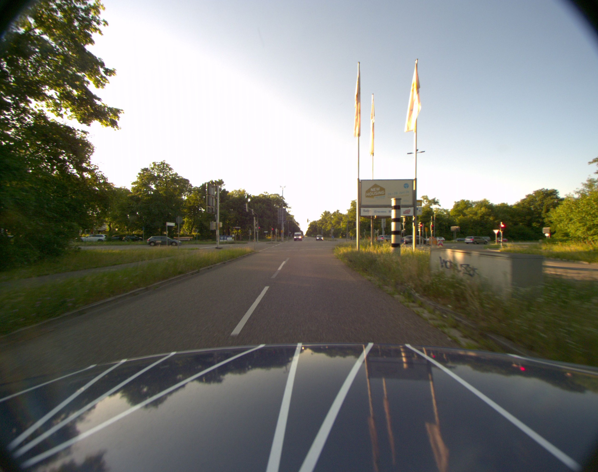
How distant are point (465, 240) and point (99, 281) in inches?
2266

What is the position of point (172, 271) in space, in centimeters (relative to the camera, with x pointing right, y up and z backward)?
(-479, -125, -787)

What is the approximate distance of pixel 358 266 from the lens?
320 inches

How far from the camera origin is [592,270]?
10.7 m

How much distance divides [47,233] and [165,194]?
4366cm

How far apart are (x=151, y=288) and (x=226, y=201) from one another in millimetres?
57458

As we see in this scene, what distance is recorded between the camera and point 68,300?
4.43 m

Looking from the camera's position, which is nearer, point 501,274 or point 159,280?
point 501,274

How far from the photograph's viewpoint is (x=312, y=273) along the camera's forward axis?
8691 mm

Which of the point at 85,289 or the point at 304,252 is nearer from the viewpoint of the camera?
the point at 85,289

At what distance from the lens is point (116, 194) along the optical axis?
14.6 metres

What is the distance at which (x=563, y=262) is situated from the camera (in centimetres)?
1508

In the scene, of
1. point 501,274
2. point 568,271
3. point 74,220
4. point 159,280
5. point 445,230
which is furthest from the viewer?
point 445,230

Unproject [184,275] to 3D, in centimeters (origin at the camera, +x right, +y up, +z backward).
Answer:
(-458, -149, -830)

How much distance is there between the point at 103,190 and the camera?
565 inches

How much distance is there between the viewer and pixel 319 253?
17.5 meters

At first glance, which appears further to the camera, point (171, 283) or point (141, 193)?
point (141, 193)

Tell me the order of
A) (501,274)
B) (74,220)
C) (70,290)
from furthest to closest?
(74,220) → (70,290) → (501,274)

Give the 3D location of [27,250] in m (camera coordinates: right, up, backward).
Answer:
(-12.12, -0.53, -9.33)

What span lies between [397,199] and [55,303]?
13.5 m

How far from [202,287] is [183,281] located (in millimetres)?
1621

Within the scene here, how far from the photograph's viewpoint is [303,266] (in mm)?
10783

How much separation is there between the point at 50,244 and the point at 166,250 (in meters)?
6.13
